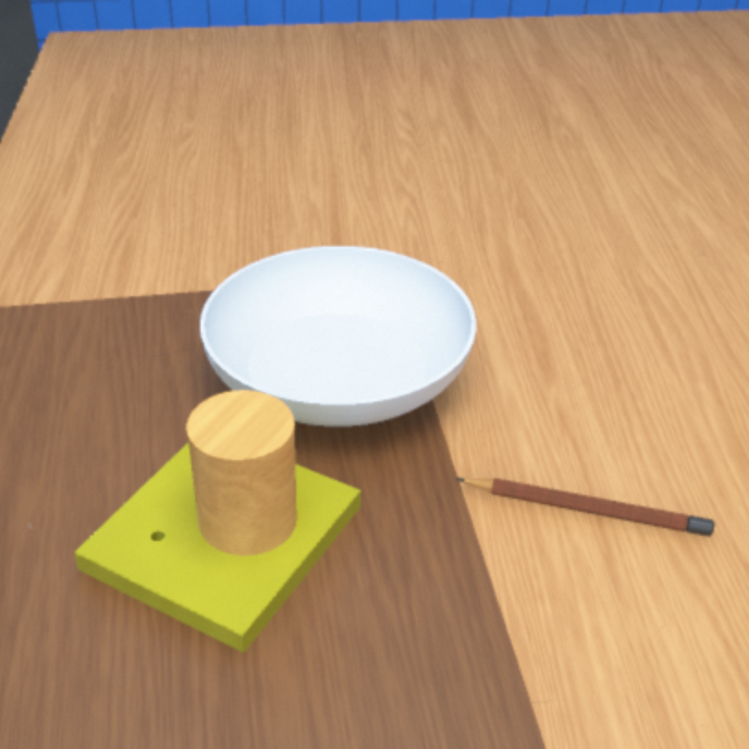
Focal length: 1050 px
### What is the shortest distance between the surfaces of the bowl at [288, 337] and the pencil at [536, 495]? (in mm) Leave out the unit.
37

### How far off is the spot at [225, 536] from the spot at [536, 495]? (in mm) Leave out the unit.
138

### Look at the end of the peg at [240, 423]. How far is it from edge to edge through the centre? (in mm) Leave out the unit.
42

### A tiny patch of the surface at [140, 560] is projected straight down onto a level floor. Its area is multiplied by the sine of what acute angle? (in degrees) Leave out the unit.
90

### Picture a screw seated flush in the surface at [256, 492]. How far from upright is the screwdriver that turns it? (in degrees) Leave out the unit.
90

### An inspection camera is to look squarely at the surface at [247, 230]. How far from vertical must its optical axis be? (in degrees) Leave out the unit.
0

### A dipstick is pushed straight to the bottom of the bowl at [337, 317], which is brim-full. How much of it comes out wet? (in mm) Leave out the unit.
28

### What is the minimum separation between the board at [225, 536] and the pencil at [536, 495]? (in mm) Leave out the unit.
45

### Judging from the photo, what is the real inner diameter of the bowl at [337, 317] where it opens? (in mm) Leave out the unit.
129

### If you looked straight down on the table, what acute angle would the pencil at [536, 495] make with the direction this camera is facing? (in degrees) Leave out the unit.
77

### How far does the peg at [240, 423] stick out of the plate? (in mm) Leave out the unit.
53

